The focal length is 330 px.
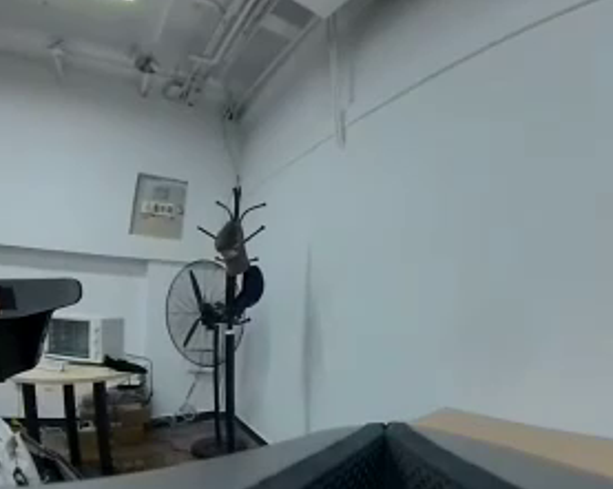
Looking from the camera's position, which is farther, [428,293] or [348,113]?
[348,113]

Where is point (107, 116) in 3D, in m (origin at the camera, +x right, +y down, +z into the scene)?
(-1.891, -1.180, 2.951)

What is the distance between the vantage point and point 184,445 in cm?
241.6

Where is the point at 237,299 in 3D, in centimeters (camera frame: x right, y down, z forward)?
(-36.8, 28.9, 179.0)

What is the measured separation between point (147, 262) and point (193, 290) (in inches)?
30.17

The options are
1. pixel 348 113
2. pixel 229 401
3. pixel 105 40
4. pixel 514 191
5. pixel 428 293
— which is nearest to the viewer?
pixel 514 191

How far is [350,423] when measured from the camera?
155.1cm

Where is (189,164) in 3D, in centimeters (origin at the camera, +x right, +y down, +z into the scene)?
(-115.3, -76.8, 326.5)

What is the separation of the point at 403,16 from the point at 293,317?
188.8 centimetres

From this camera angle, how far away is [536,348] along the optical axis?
828mm

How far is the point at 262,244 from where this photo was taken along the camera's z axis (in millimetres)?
2674

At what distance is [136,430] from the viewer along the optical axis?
2.431m

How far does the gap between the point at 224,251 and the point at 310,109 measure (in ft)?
3.906

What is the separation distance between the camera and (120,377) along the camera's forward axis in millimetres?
1696

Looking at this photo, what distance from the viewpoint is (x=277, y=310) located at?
7.670ft

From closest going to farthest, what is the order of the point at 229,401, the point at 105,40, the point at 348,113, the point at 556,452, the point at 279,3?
the point at 556,452 → the point at 229,401 → the point at 348,113 → the point at 279,3 → the point at 105,40

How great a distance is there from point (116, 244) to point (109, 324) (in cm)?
119.8

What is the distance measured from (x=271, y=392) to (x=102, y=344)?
1164 millimetres

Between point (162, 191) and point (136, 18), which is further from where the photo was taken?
point (162, 191)

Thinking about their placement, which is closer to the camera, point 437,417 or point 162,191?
point 437,417

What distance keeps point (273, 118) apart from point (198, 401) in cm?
263.7

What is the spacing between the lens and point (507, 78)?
3.312 ft

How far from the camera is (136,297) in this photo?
2926mm
